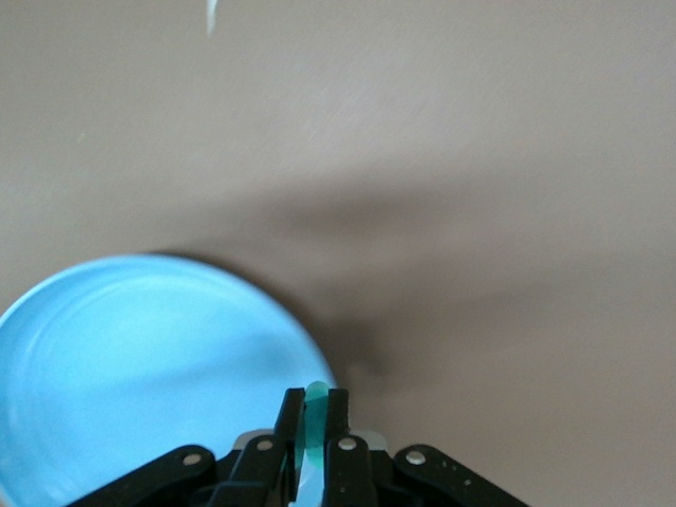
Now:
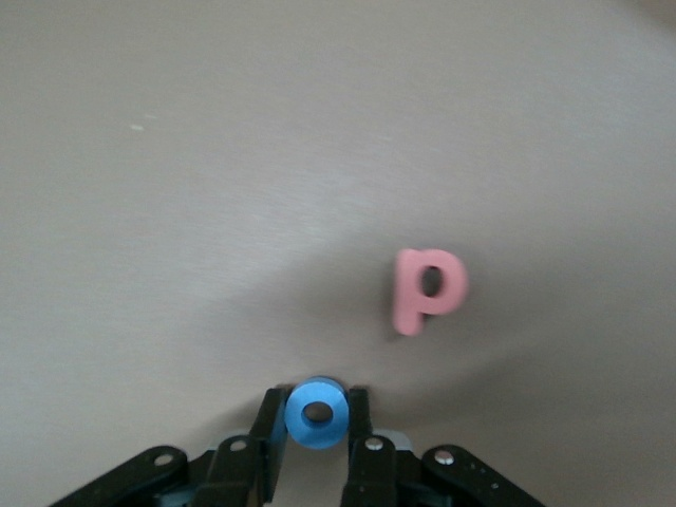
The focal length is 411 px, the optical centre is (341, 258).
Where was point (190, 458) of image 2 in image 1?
on the gripper
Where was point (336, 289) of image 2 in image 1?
out of view
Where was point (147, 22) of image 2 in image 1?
out of view
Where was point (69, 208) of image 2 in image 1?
[604, 62]
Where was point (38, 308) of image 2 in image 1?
[554, 140]
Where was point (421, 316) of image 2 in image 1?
out of view
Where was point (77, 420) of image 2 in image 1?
[558, 230]
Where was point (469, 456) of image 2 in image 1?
on the gripper
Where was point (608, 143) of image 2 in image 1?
out of view
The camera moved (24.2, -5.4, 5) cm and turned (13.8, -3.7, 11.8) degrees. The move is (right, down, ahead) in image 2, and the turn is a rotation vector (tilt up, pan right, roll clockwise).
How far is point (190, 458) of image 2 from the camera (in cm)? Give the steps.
Same point in image 1: it moves with the camera, so can't triangulate
Depth ~ 16.5 cm
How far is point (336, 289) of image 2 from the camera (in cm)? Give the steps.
Same point in image 1: out of view, so can't triangulate
Depth ~ 16.4 cm
